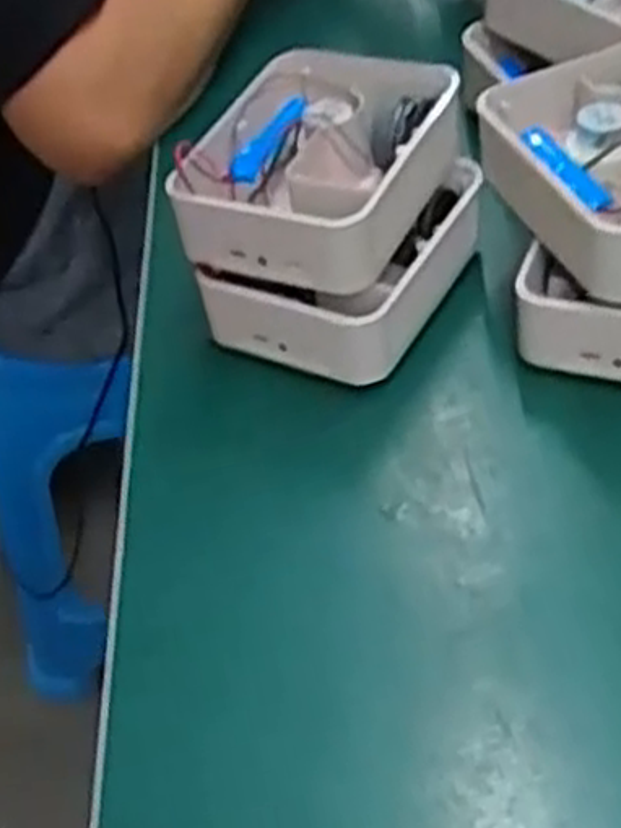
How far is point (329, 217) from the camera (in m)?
0.530
